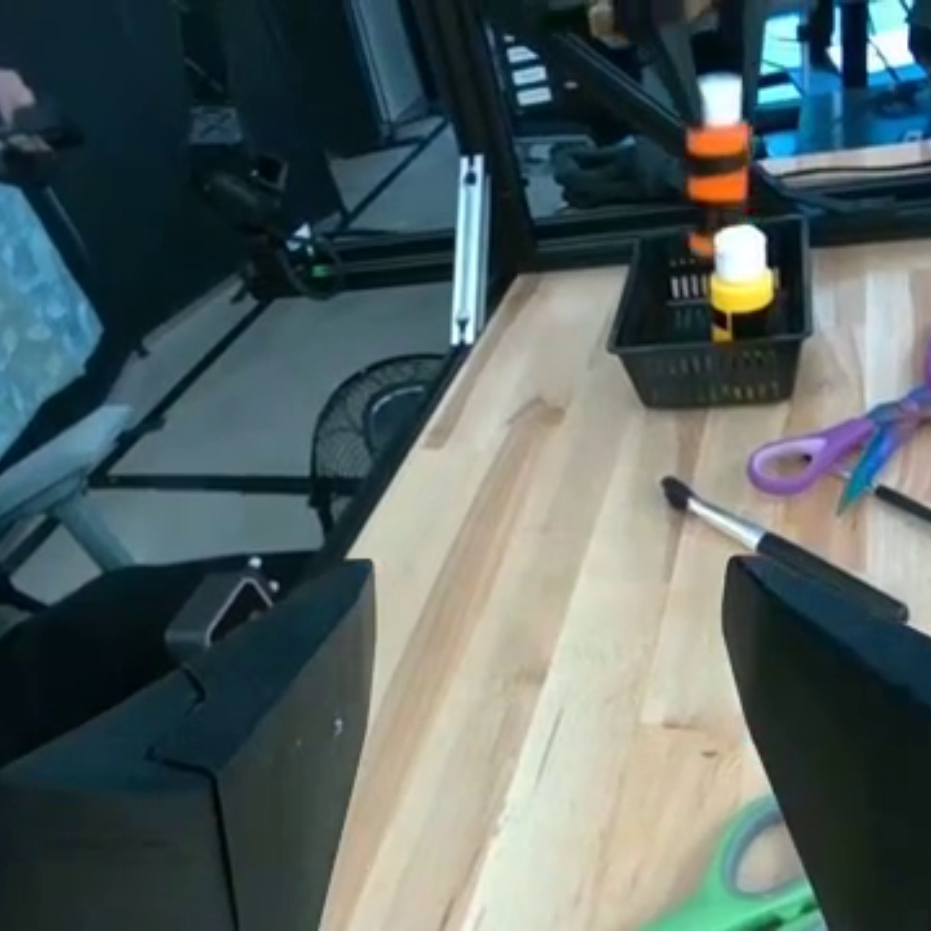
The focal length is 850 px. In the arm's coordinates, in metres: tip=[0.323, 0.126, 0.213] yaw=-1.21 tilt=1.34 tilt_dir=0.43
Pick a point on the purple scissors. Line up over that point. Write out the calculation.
Purple scissors: at (790, 464)
Going straight down, the gripper lands: below the picture
Error right in the picture ≈ 0.086 m
Error up in the picture ≈ 0.286 m
Picture right, in the arm's axes = (cos(yaw), sin(yaw)) = (cos(-1.21), sin(-1.21)) = (0.353, -0.936)
Picture up, in the arm's axes = (-sin(yaw), cos(yaw)) = (0.936, 0.353)
Move = error right × picture right + error up × picture up = 0.086 × (0.353, -0.936) + 0.286 × (0.936, 0.353) = (0.298, 0.020) m
Goal = tip + move = (0.323, 0.126) + (0.298, 0.020) = (0.621, 0.146) m
Distance to move = √(0.298² + 0.020²) = 0.299 m
Lined up before moving (within 0.02 m)? 0.299 ≥ 0.02, so no
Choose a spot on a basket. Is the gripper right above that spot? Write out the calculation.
Basket: at (686, 371)
Going straight down, the gripper lands: below the picture
Error right in the picture ≈ 0.049 m
Error up in the picture ≈ 0.348 m
Picture right, in the arm's axes = (cos(yaw), sin(yaw)) = (cos(-1.21), sin(-1.21)) = (0.353, -0.936)
Picture up, in the arm's axes = (-sin(yaw), cos(yaw)) = (0.936, 0.353)
Move = error right × picture right + error up × picture up = 0.049 × (0.353, -0.936) + 0.348 × (0.936, 0.353) = (0.343, 0.077) m
Goal = tip + move = (0.323, 0.126) + (0.343, 0.077) = (0.666, 0.203) m
Distance to move = √(0.343² + 0.077²) = 0.352 m
Lined up (within 0.02 m)? 0.352 ≥ 0.02, so no
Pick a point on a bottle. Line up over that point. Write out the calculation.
Bottle: at (743, 275)
Going straight down, the gripper lands: below the picture
Error right in the picture ≈ 0.088 m
Error up in the picture ≈ 0.347 m
Picture right, in the arm's axes = (cos(yaw), sin(yaw)) = (cos(-1.21), sin(-1.21)) = (0.353, -0.936)
Picture up, in the arm's axes = (-sin(yaw), cos(yaw)) = (0.936, 0.353)
Move = error right × picture right + error up × picture up = 0.088 × (0.353, -0.936) + 0.347 × (0.936, 0.353) = (0.356, 0.040) m
Goal = tip + move = (0.323, 0.126) + (0.356, 0.040) = (0.679, 0.166) m
Distance to move = √(0.356² + 0.040²) = 0.358 m
Lined up before moving (within 0.02 m)? 0.358 ≥ 0.02, so no
